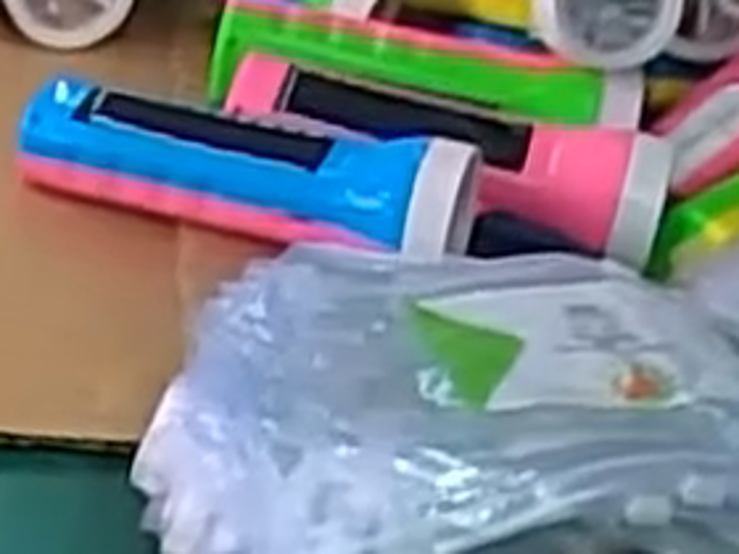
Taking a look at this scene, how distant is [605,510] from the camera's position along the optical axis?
517 millimetres

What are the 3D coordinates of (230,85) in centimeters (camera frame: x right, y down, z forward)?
(-5.2, -7.2, 75.4)

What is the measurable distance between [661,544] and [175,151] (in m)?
0.255

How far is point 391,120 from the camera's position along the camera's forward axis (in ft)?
2.456

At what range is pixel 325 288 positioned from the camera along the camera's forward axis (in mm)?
617

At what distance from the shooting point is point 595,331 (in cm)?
59.1

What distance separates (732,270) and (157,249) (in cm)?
20.7

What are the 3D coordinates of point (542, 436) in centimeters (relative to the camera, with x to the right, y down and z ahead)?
(4.4, 4.1, 53.3)

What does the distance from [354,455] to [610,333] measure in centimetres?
10.0

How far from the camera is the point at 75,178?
723 mm

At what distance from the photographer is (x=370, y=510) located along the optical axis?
515 mm

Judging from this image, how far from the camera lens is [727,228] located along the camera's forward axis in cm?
70.4

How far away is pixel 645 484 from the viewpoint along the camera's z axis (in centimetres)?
52.0

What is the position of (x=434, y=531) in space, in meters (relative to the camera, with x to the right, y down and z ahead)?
(0.016, 0.063, 0.507)

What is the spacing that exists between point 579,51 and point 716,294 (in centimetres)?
14.9

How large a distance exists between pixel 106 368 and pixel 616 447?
281 millimetres

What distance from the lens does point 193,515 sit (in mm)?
543
